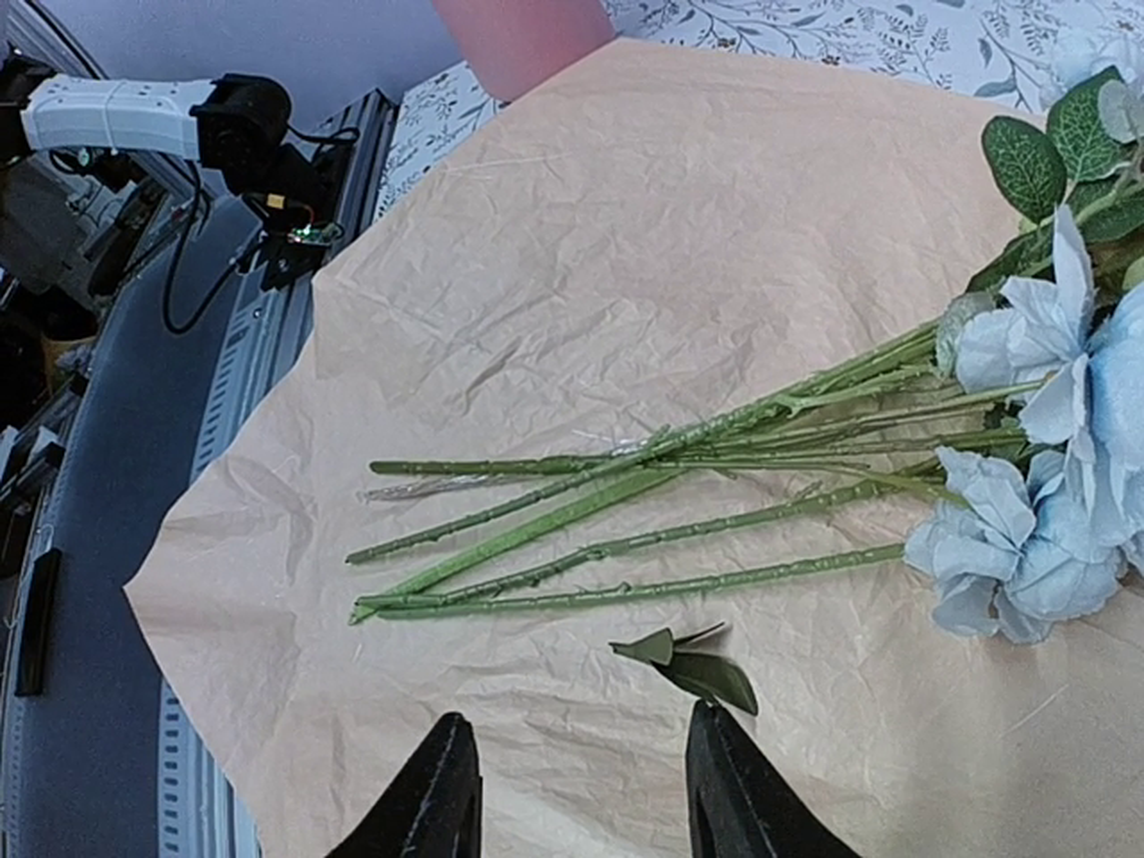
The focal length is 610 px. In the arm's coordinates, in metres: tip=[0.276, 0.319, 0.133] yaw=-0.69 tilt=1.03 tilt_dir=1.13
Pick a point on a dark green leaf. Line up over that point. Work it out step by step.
Dark green leaf: pixel (705, 674)
Where the gripper would land: (718, 738)
Gap right in the picture ≈ -0.002 m
Gap up in the picture ≈ 0.024 m
Picture right, in the arm's axes = (cos(yaw), sin(yaw)) = (cos(-0.69), sin(-0.69)) = (0.771, -0.637)
Picture up, in the arm's axes = (-sin(yaw), cos(yaw)) = (0.637, 0.771)
Move = gap right × picture right + gap up × picture up = -0.002 × (0.771, -0.637) + 0.024 × (0.637, 0.771) = (0.014, 0.020) m
Goal = tip + move = (0.276, 0.319) + (0.014, 0.020) = (0.290, 0.339) m
Distance to move = √(0.014² + 0.020²) = 0.024 m
Already lined up (within 0.02 m)? 0.024 ≥ 0.02, so no
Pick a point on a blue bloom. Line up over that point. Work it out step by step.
Blue bloom: pixel (1014, 562)
Where the gripper would land: (718, 738)
Gap right in the picture ≈ 0.101 m
Gap up in the picture ≈ 0.034 m
Picture right, in the arm's axes = (cos(yaw), sin(yaw)) = (cos(-0.69), sin(-0.69)) = (0.771, -0.637)
Picture up, in the arm's axes = (-sin(yaw), cos(yaw)) = (0.637, 0.771)
Move = gap right × picture right + gap up × picture up = 0.101 × (0.771, -0.637) + 0.034 × (0.637, 0.771) = (0.100, -0.038) m
Goal = tip + move = (0.276, 0.319) + (0.100, -0.038) = (0.376, 0.281) m
Distance to move = √(0.100² + (-0.038)²) = 0.107 m
Already lined up (within 0.02 m)? 0.107 ≥ 0.02, so no
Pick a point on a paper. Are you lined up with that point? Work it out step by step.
Paper: pixel (681, 231)
Where the gripper would land: (718, 738)
Gap right in the picture ≈ 0.015 m, ignoring height (the point only appears left of the landing spot because of the viewpoint)
Gap up in the picture ≈ 0.234 m
Picture right, in the arm's axes = (cos(yaw), sin(yaw)) = (cos(-0.69), sin(-0.69)) = (0.771, -0.637)
Picture up, in the arm's axes = (-sin(yaw), cos(yaw)) = (0.637, 0.771)
Move = gap right × picture right + gap up × picture up = 0.015 × (0.771, -0.637) + 0.234 × (0.637, 0.771) = (0.161, 0.171) m
Goal = tip + move = (0.276, 0.319) + (0.161, 0.171) = (0.437, 0.490) m
Distance to move = √(0.161² + 0.171²) = 0.235 m
Lined up (within 0.02 m)? 0.235 ≥ 0.02, so no
